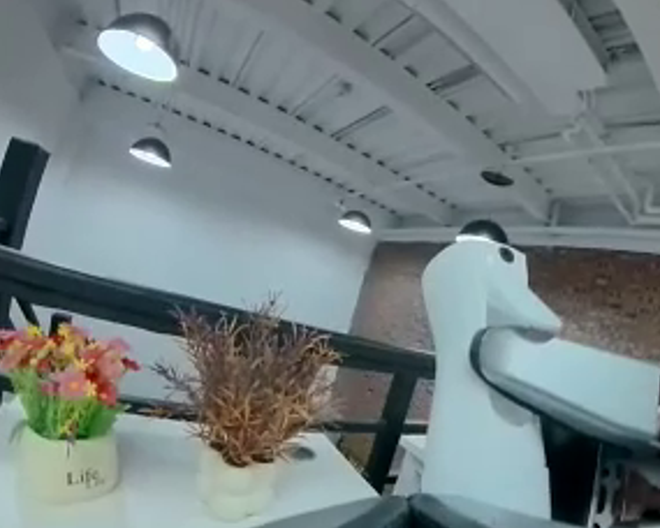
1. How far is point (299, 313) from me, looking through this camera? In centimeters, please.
826.0
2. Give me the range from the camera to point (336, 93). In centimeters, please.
464.7
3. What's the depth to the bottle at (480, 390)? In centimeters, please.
15.3
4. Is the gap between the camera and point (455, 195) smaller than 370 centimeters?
no
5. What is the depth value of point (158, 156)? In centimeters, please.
527.4
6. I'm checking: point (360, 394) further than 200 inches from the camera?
yes
